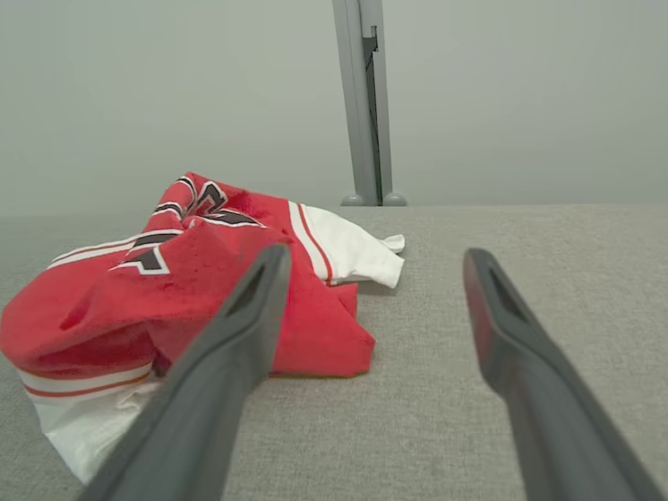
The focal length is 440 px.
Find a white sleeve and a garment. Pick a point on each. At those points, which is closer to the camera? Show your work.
White sleeve: pixel (353, 258), depth: about 29.4 cm
Garment: pixel (107, 316), depth: about 17.5 cm
Comparison: 17.5 < 29.4
Closer: garment
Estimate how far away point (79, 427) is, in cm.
21.1
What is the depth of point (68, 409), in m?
0.210
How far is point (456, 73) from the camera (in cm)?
62.1
